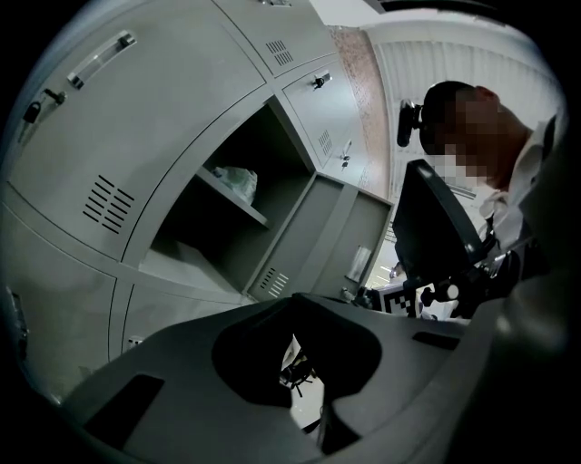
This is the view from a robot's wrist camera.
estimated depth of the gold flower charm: No gold flower charm in view.
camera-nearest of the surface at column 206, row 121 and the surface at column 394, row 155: The surface at column 206, row 121.
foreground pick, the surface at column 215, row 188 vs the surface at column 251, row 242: The surface at column 215, row 188.
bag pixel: column 239, row 185
